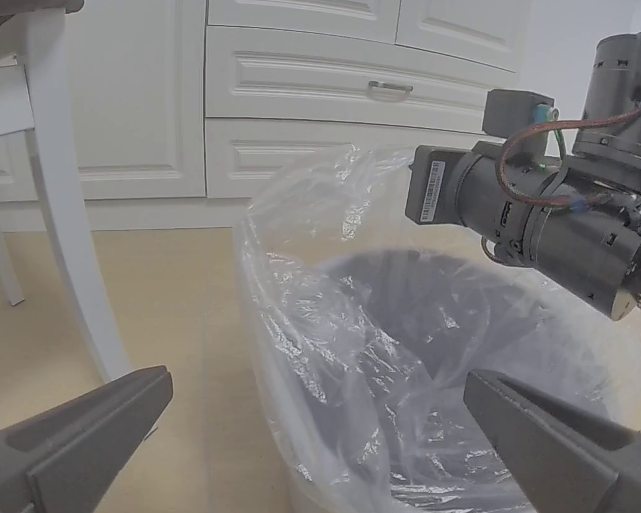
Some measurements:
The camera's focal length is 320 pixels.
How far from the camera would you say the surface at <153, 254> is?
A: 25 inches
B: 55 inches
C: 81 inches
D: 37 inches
A
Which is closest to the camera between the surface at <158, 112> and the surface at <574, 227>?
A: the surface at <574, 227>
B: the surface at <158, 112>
A
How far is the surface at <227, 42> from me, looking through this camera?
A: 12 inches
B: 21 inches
B
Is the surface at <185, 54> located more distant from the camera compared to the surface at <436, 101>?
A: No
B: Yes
A
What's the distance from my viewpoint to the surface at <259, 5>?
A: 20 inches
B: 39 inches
A
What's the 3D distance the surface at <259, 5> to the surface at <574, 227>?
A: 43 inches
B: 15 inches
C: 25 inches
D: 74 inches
C
